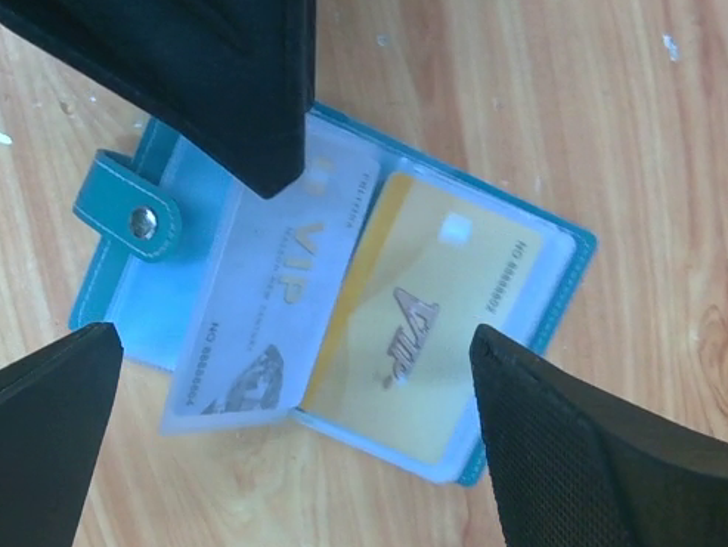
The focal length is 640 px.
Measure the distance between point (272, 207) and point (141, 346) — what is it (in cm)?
6.6

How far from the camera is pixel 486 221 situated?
0.681 feet

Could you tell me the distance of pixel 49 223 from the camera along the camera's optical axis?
203mm

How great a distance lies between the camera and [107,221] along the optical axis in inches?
7.33

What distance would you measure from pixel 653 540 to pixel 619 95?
0.191 m

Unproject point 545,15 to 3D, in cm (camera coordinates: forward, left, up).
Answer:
(21.9, -6.2, 8.8)

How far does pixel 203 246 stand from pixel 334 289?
0.146 ft

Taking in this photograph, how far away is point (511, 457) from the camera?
120mm

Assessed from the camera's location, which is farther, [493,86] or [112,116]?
[493,86]

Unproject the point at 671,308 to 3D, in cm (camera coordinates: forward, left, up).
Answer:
(25.0, -11.5, -1.3)

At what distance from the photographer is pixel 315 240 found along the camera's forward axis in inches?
7.91

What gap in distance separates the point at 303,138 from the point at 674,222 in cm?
16.5

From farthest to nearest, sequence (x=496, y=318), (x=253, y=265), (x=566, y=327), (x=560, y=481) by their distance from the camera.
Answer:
(x=566, y=327) → (x=496, y=318) → (x=253, y=265) → (x=560, y=481)

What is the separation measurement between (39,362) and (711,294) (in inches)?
9.30

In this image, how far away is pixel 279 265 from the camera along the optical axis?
7.72 inches

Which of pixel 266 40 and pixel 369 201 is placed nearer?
pixel 266 40

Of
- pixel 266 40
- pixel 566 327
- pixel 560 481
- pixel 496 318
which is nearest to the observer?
pixel 560 481

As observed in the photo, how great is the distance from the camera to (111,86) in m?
0.117

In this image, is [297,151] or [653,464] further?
[297,151]

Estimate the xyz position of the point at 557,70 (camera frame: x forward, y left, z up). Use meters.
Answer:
(0.224, -0.067, 0.071)

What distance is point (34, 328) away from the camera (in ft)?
0.686

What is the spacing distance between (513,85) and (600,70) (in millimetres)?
32

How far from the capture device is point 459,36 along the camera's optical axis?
0.215 meters
